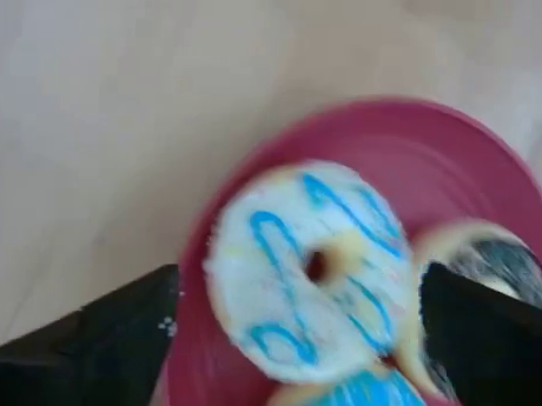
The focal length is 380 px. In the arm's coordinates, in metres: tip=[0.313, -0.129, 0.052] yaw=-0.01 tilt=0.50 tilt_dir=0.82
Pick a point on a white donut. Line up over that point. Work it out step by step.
White donut: pixel (314, 288)
Spot straight below the gripper: (260, 272)
Offset right in the picture ≈ 0.019 m
Offset up in the picture ≈ -0.007 m
Picture right, in the arm's axes = (cos(yaw), sin(yaw)) = (cos(-0.01), sin(-0.01)) = (1.000, -0.010)
Picture up, in the arm's axes = (-sin(yaw), cos(yaw)) = (0.010, 1.000)
Move = offset right × picture right + offset up × picture up = 0.019 × (1.000, -0.010) + (-0.007) × (0.010, 1.000) = (0.019, -0.007) m
Target = tip + move = (0.313, -0.129) + (0.019, -0.007) = (0.332, -0.136) m
Length of the move = √(0.019² + (-0.007)²) = 0.02025 m
Lined up to begin with (within 0.02 m)? 0.02025 ≥ 0.02, so no
